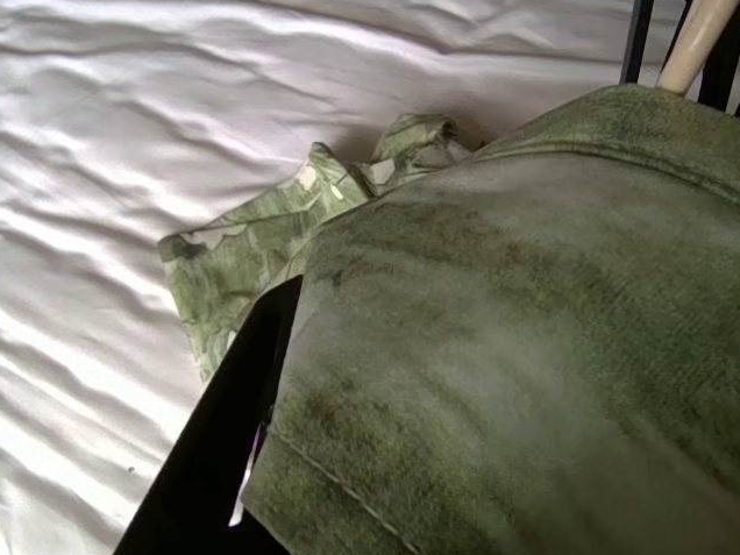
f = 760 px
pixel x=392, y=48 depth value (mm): 587
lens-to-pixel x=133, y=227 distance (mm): 533
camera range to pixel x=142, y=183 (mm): 546
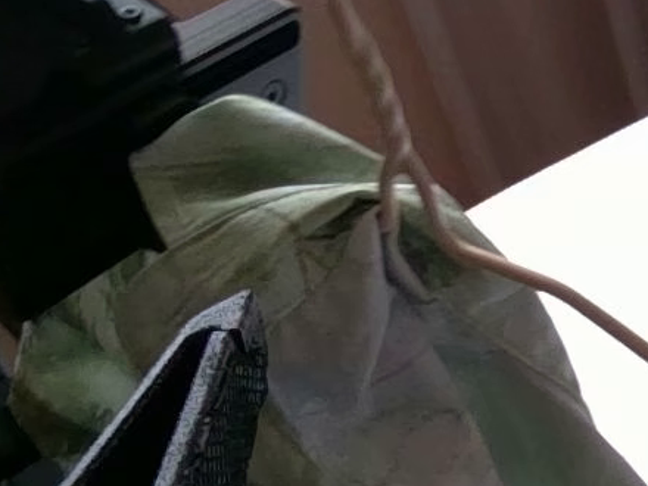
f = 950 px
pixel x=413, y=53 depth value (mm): 1702
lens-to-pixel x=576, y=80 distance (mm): 1767
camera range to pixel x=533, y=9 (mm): 1694
